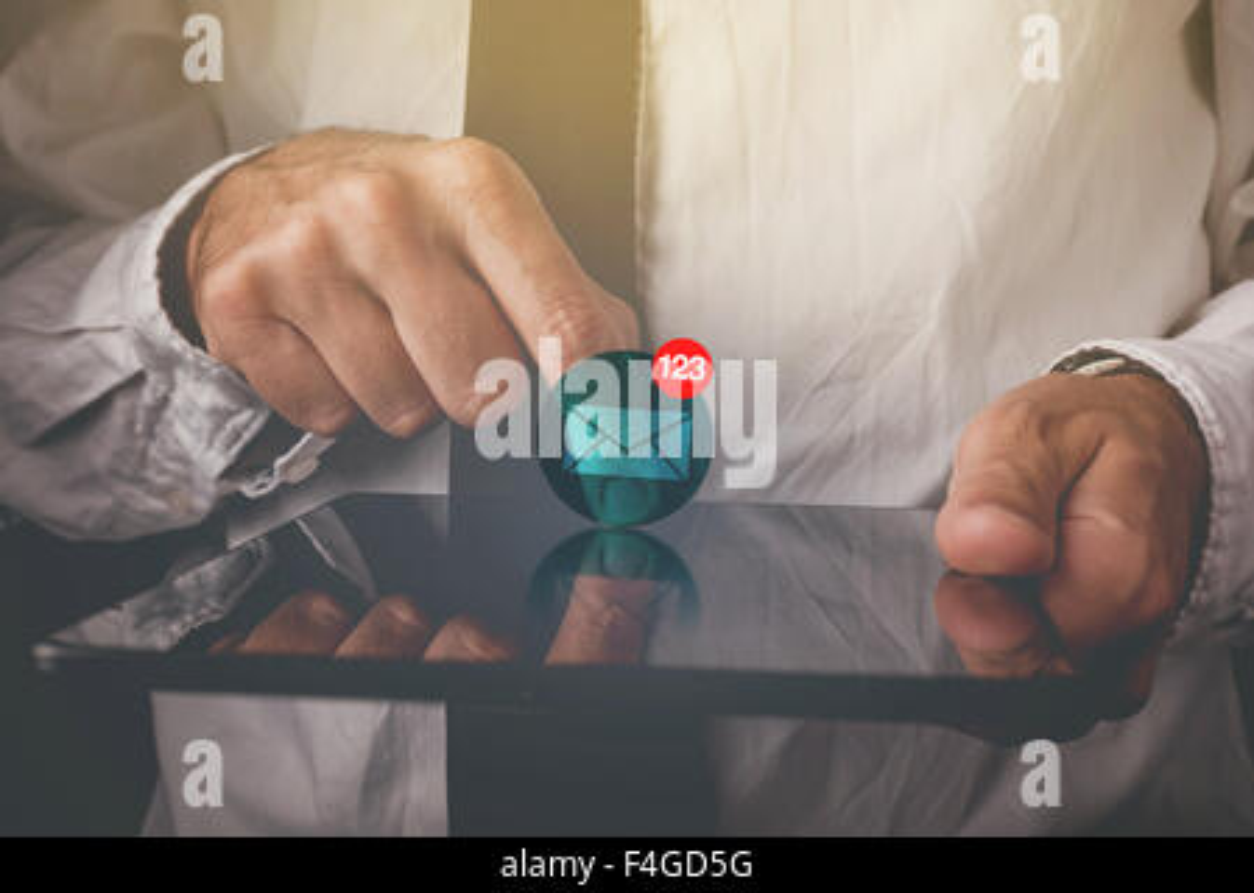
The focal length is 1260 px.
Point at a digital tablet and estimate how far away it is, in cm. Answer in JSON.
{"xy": [554, 615], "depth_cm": 28.2}
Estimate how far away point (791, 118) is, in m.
0.37
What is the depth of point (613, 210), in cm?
36.6
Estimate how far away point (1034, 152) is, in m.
0.37
